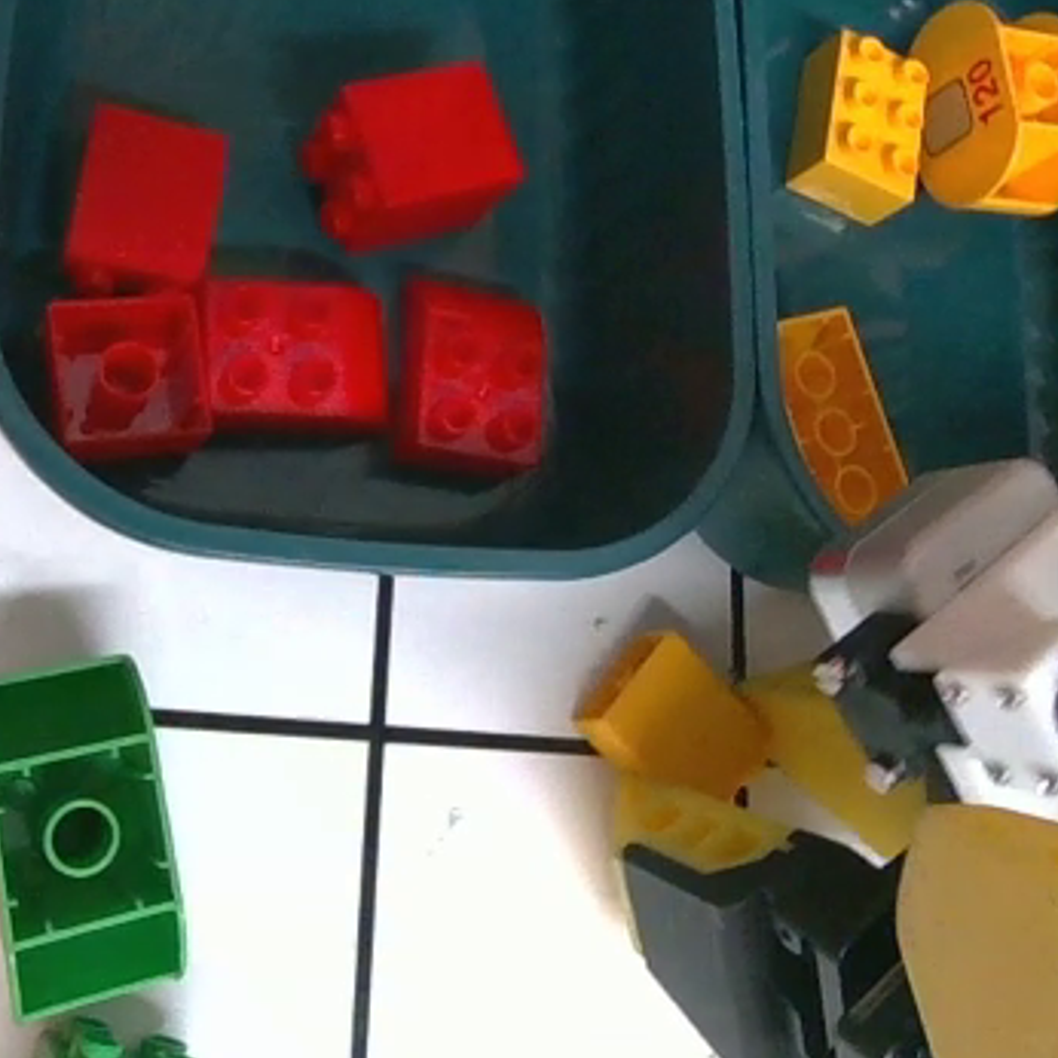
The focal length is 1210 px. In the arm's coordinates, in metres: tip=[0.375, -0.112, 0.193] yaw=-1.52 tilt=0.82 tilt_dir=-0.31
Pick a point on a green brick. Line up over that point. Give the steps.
Green brick: at (65, 738)
Spot straight below the gripper: (119, 820)
Offset right in the image ≈ -0.010 m
Offset up in the image ≈ 0.015 m
Image right, in the arm's axes = (cos(yaw), sin(yaw)) = (cos(-1.52), sin(-1.52)) = (0.051, -0.999)
Image up, in the arm's axes = (-sin(yaw), cos(yaw)) = (0.999, 0.051)
Move = offset right × image right + offset up × image up = -0.010 × (0.051, -0.999) + 0.015 × (0.999, 0.051) = (0.014, 0.011) m
New position = tip + move = (0.375, -0.112) + (0.014, 0.011) = (0.389, -0.101) m
Length of the move = √(0.014² + 0.011²) = 0.018 m
Lined up before moving (within 0.02 m)? 0.018 < 0.02, so yes
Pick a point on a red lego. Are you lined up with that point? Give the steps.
Red lego: at (411, 157)
Spot straight below the gripper: (119, 820)
Offset right in the image ≈ 0.058 m
Offset up in the image ≈ 0.147 m
Image right, in the arm's axes = (cos(yaw), sin(yaw)) = (cos(-1.52), sin(-1.52)) = (0.051, -0.999)
Image up, in the arm's axes = (-sin(yaw), cos(yaw)) = (0.999, 0.051)
Move = offset right × image right + offset up × image up = 0.058 × (0.051, -0.999) + 0.147 × (0.999, 0.051) = (0.150, -0.050) m
New position = tip + move = (0.375, -0.112) + (0.150, -0.050) = (0.525, -0.162) m
Length of the move = √(0.150² + (-0.050)²) = 0.158 m
Lined up (within 0.02 m)? 0.158 ≥ 0.02, so no
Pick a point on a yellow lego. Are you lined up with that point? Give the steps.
Yellow lego: at (1010, 108)
Spot straight below the gripper: (119, 820)
Offset right in the image ≈ 0.236 m
Offset up in the image ≈ 0.191 m
Image right, in the arm's axes = (cos(yaw), sin(yaw)) = (cos(-1.52), sin(-1.52)) = (0.051, -0.999)
Image up, in the arm's axes = (-sin(yaw), cos(yaw)) = (0.999, 0.051)
Move = offset right × image right + offset up × image up = 0.236 × (0.051, -0.999) + 0.191 × (0.999, 0.051) = (0.203, -0.226) m
New position = tip + move = (0.375, -0.112) + (0.203, -0.226) = (0.578, -0.338) m
Length of the move = √(0.203² + (-0.226)²) = 0.304 m
Lined up (within 0.02 m)? 0.304 ≥ 0.02, so no
